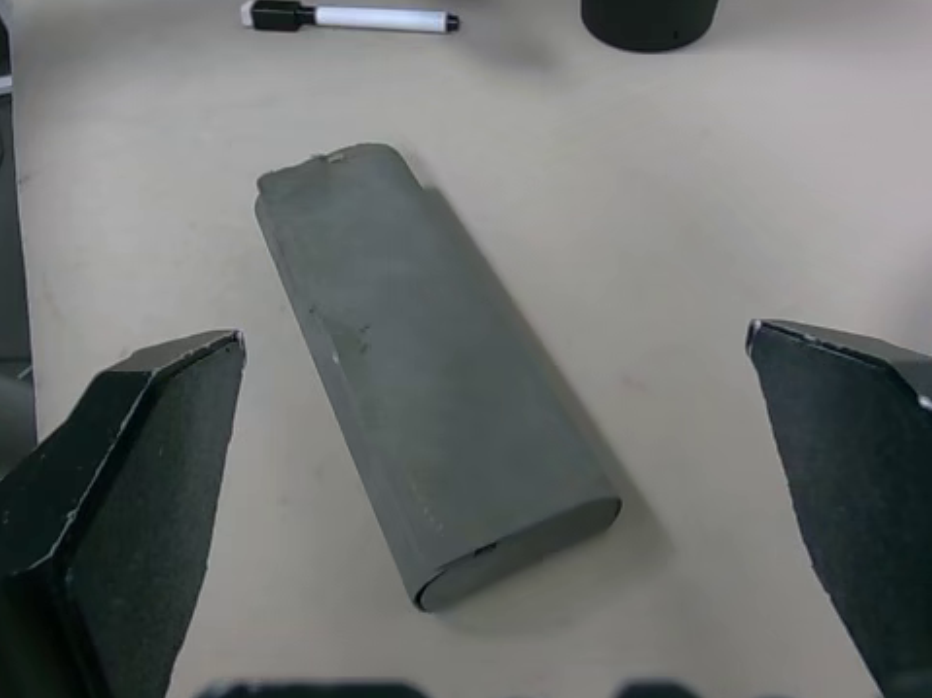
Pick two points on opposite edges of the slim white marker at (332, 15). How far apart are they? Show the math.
Real size ≈ 10.8 cm
Edges: (242, 14), (456, 17)
Apparent size = √((456 - 242)² + (17 - 14)²) = 214 px
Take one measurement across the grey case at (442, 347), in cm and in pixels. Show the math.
Real size ≈ 5.7 cm
Edges: (331, 402), (509, 315)
Apparent size = √((509 - 331)² + (402 - 315)²) = 198 px
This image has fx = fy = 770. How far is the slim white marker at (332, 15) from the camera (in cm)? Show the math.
Depth = focal length × real size / apparent size = 770 × 10.8 / 214 = 38.9 cm
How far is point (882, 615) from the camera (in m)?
0.07
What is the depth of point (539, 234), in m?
0.28
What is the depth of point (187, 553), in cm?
8.3
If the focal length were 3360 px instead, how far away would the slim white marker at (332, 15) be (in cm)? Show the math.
Depth = focal length × real size / apparent size = 3360 × 10.8 / 214 = 169.6 cm
